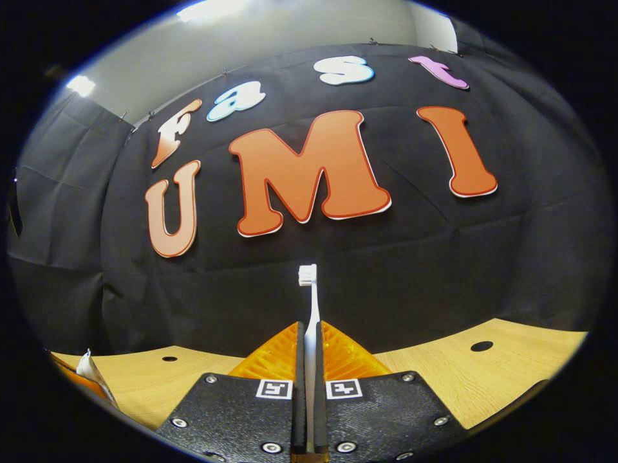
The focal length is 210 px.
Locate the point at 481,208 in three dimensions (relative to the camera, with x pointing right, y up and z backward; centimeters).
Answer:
(41.3, 6.6, -36.1)

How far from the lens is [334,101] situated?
46.1 centimetres

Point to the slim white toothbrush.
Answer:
[311, 321]

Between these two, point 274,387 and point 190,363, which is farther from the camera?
point 190,363

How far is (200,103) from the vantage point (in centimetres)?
57.1

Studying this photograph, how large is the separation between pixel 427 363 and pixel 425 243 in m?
0.28

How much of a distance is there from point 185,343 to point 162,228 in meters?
0.42

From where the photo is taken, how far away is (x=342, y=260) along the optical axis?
1.370ft

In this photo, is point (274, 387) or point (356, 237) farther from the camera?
point (356, 237)

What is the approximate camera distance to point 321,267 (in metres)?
0.42

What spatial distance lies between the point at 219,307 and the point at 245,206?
302 millimetres

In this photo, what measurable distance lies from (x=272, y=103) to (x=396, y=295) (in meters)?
0.66

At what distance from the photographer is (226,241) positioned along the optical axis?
0.47 meters

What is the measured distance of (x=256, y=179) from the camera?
0.47m

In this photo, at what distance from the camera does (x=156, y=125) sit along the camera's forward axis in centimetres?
61.9

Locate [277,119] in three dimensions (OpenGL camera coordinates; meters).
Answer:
(-0.083, 0.347, -0.479)

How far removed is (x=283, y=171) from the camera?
1.491 feet

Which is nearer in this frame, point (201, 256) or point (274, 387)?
point (274, 387)
